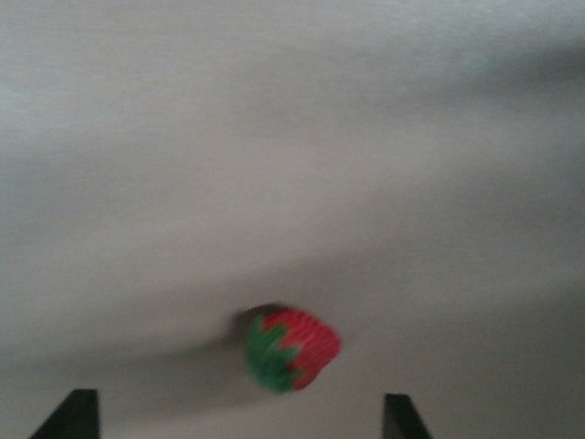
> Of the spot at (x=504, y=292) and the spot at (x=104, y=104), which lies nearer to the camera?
The spot at (x=104, y=104) is the nearer one.
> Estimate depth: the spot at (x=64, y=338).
It's 0.197m away.
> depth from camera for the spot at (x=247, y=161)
0.191m or so.
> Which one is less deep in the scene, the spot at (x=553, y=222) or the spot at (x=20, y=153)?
The nearer one is the spot at (x=20, y=153).
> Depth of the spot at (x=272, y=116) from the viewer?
I'd estimate 0.188m.
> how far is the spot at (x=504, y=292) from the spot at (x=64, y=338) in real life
I'd say 0.180m.
